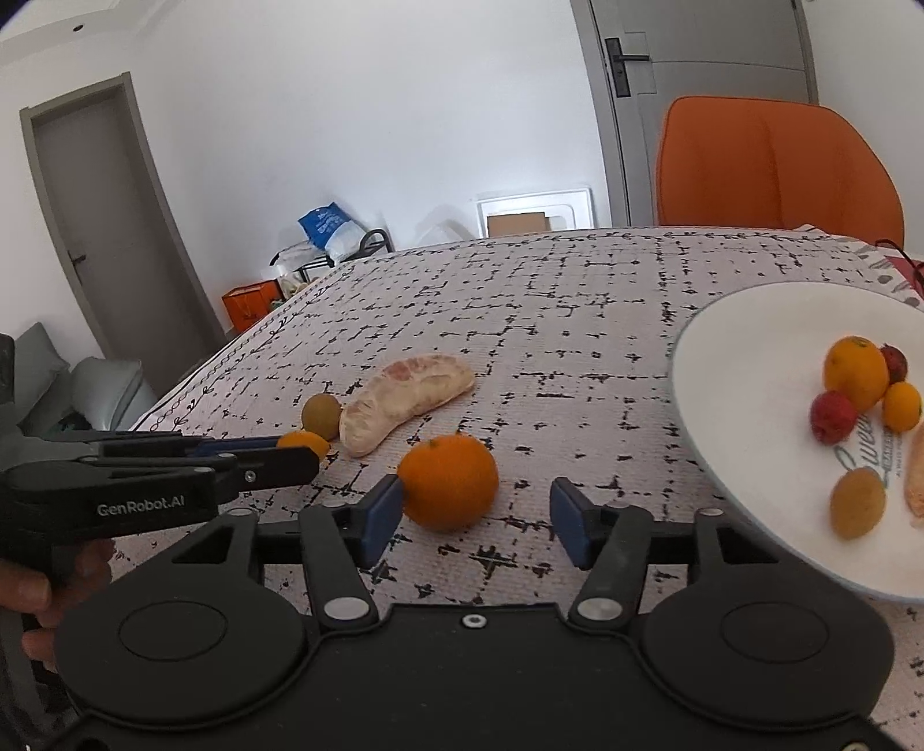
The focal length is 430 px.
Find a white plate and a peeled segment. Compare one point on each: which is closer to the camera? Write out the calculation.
White plate: at (745, 363), depth ~ 19.0 cm
Peeled segment: at (412, 387), depth ~ 25.2 cm
Comparison: 19.0 < 25.2
Closer: white plate
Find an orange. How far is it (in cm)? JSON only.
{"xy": [447, 475], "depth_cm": 14.7}
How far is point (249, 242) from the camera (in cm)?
219.3
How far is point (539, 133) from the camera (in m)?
1.45
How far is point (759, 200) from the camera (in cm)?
54.8
